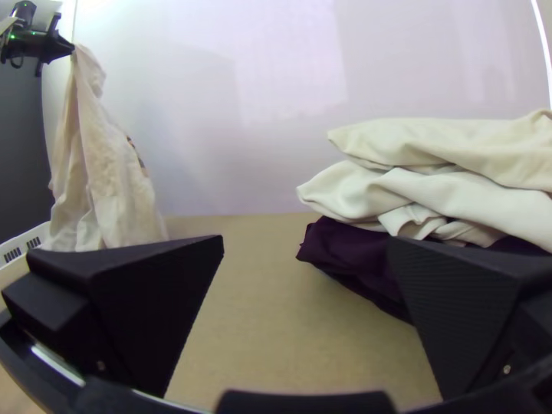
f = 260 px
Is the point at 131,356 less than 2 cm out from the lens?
no
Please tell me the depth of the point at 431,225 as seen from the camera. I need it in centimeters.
18.2 cm
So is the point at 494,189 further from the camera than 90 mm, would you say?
yes
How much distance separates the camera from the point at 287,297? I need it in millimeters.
310 mm
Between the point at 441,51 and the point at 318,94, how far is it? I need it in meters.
0.339 m
